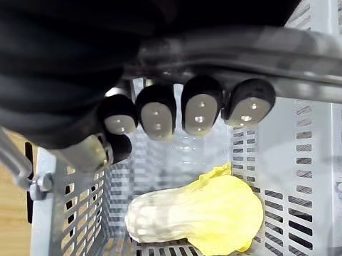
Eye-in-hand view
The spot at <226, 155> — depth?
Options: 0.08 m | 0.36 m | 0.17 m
0.36 m
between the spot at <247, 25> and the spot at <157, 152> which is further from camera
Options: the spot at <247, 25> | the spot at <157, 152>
the spot at <157, 152>
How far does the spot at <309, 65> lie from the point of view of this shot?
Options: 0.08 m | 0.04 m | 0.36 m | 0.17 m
0.08 m
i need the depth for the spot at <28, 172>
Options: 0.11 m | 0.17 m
0.11 m
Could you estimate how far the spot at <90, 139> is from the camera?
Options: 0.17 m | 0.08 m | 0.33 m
0.08 m
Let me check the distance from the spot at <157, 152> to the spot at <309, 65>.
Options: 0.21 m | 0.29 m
0.29 m
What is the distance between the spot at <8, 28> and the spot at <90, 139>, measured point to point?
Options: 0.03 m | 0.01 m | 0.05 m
0.05 m
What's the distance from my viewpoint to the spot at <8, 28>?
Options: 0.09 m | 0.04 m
0.04 m
